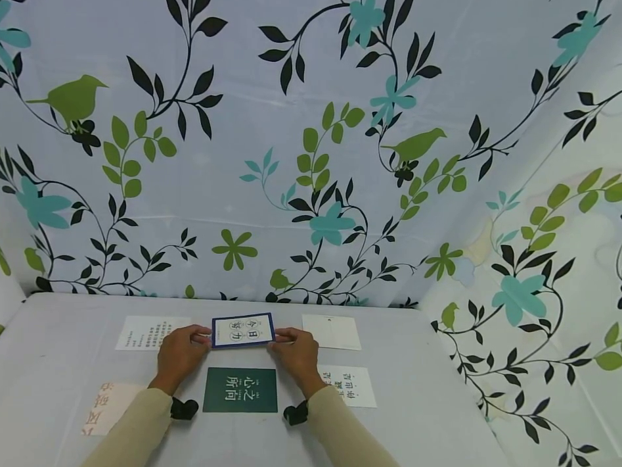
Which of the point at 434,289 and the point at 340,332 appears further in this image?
the point at 434,289

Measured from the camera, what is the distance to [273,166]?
0.582m

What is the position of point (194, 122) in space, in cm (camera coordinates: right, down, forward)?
(-19.2, -20.2, 50.5)

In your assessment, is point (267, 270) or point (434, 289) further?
point (434, 289)

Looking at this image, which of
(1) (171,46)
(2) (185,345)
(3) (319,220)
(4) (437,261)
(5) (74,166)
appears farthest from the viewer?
(4) (437,261)

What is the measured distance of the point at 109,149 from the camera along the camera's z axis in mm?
498

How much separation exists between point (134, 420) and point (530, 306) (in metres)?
0.718

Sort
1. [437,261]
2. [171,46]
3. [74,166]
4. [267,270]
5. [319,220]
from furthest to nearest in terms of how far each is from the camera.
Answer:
[437,261]
[267,270]
[319,220]
[74,166]
[171,46]

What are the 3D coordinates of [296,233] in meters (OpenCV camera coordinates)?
(-0.034, 0.000, 0.703)

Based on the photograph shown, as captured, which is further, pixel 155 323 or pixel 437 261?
pixel 437 261

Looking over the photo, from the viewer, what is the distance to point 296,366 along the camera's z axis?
2.015ft

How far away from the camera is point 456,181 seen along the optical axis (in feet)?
2.218

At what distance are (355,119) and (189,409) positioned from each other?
62.1 centimetres

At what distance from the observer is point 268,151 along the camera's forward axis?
0.560m

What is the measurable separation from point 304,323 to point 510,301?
44.4 centimetres

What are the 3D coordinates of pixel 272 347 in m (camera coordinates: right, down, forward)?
(-0.085, 0.278, 0.692)

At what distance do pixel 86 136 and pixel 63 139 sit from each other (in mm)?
36

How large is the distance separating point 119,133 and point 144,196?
0.133 metres

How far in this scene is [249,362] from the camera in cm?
67.7

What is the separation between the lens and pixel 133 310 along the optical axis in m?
0.714

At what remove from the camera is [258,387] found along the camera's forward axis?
640mm

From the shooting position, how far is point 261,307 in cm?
80.4

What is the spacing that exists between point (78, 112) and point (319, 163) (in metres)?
0.402
